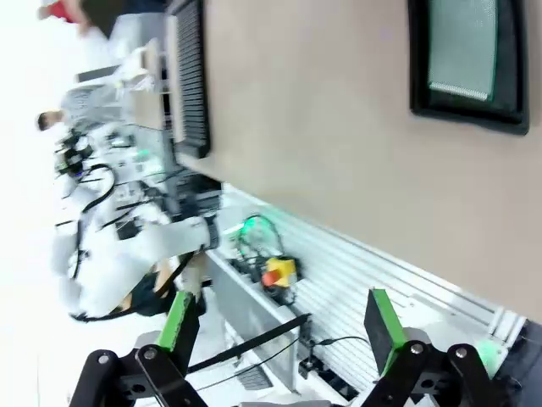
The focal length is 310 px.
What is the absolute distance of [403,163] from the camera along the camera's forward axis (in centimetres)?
36.3

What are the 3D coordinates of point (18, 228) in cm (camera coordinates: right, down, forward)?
(-430.5, 31.4, 388.4)

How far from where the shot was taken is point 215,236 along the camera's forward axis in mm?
1022

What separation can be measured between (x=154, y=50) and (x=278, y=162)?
1.619 meters

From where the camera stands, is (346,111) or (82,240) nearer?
(346,111)

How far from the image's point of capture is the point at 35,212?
4055mm

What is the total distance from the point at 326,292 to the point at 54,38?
5.255 metres

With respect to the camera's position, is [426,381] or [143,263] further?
[143,263]

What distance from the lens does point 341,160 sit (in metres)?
0.452

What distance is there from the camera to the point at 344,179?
1.506 feet

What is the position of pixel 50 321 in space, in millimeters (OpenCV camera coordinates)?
(-2975, 1499, 3130)

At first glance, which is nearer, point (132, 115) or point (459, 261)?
point (459, 261)

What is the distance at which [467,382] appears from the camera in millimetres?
71

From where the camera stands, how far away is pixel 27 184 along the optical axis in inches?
151.28

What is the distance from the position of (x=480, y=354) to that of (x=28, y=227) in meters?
5.789

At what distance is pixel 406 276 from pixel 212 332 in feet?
10.531

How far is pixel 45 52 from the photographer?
10.990ft
